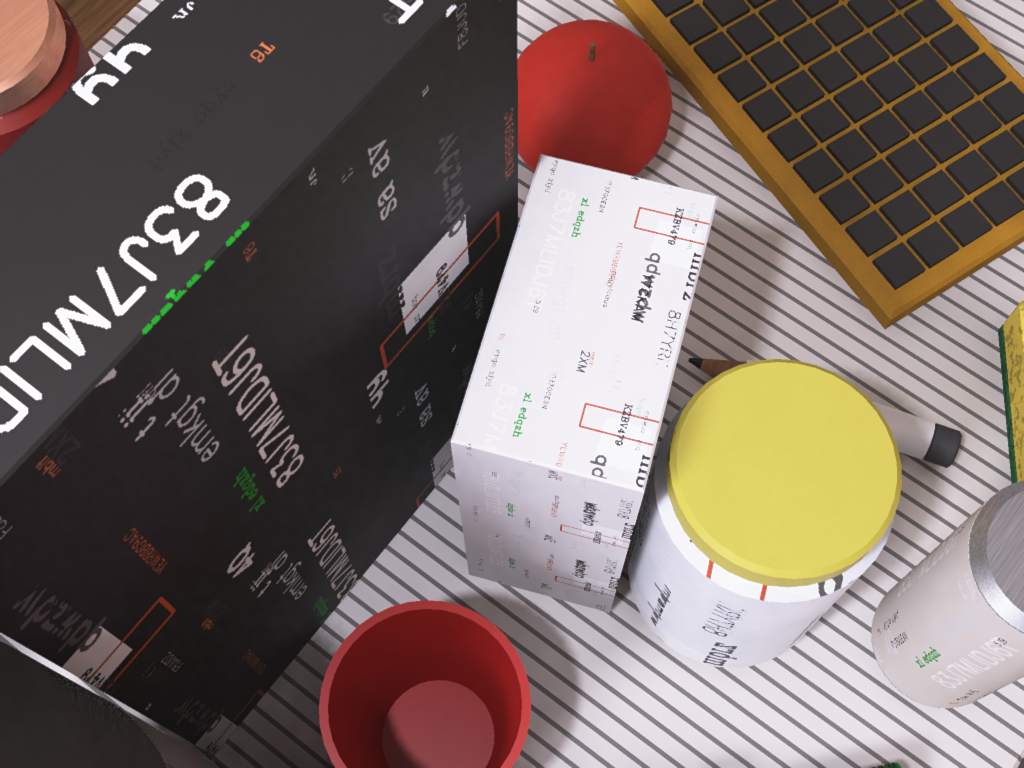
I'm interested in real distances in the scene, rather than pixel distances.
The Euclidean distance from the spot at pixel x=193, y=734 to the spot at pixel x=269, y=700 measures 5 centimetres.
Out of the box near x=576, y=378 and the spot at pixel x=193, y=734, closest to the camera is the box near x=576, y=378.
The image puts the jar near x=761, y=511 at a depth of 41 centimetres.
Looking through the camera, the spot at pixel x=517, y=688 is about 46 centimetres away.
